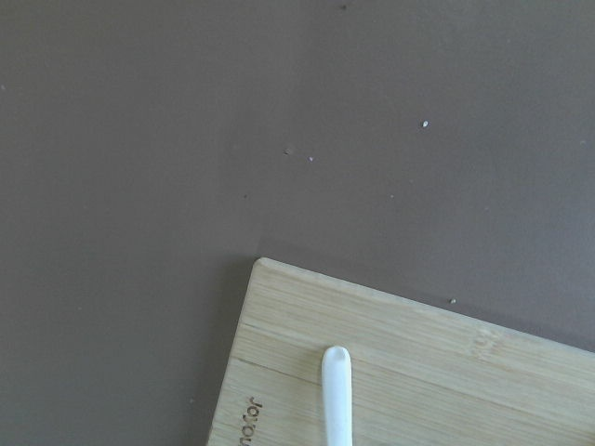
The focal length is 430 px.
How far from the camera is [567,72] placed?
0.25m

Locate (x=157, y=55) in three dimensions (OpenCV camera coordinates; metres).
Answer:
(-0.093, -0.109, 0.282)

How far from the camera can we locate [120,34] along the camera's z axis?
0.933 ft

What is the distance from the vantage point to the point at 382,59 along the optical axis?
26.2 cm

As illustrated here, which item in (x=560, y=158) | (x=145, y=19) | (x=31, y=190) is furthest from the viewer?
(x=31, y=190)

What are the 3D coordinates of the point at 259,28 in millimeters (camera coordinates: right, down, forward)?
(-24, -122, 271)

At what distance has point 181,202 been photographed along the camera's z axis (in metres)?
0.29

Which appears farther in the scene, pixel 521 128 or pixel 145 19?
pixel 145 19

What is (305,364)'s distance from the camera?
0.26m

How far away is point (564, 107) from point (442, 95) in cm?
6.9

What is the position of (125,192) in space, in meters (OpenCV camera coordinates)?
(-0.118, -0.020, 0.292)

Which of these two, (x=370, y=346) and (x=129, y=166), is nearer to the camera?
(x=370, y=346)

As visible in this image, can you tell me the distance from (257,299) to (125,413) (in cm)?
13.6

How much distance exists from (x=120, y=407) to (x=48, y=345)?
69mm

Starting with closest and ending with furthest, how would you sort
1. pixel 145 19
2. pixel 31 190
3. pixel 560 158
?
pixel 560 158
pixel 145 19
pixel 31 190

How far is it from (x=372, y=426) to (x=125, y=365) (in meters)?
0.17

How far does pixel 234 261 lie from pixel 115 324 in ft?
0.32

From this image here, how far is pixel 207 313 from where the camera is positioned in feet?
0.95

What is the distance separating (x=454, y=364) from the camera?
25.2cm

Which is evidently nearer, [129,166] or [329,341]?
[329,341]

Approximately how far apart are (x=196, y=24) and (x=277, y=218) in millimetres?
136

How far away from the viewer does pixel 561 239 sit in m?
0.25

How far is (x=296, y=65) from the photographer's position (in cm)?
26.9
